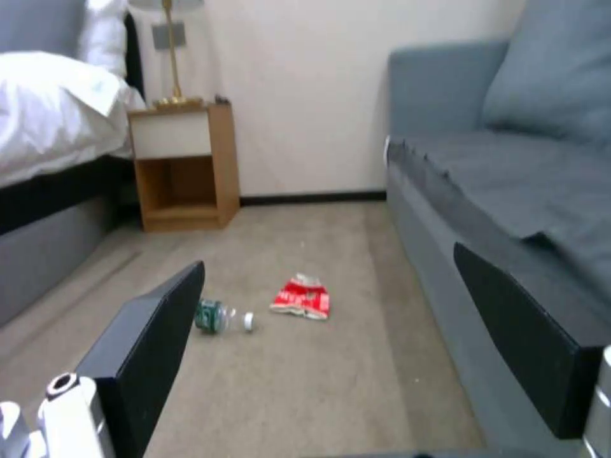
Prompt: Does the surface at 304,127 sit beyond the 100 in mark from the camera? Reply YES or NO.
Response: NO

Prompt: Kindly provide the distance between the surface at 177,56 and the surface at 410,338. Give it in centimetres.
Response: around 155.8 cm

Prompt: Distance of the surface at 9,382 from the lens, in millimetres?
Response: around 703 mm

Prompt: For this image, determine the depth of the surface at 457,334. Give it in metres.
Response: around 0.577 m

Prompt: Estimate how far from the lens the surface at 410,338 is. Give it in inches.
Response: around 29.4 in

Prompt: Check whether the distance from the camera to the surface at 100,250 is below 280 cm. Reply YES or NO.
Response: YES

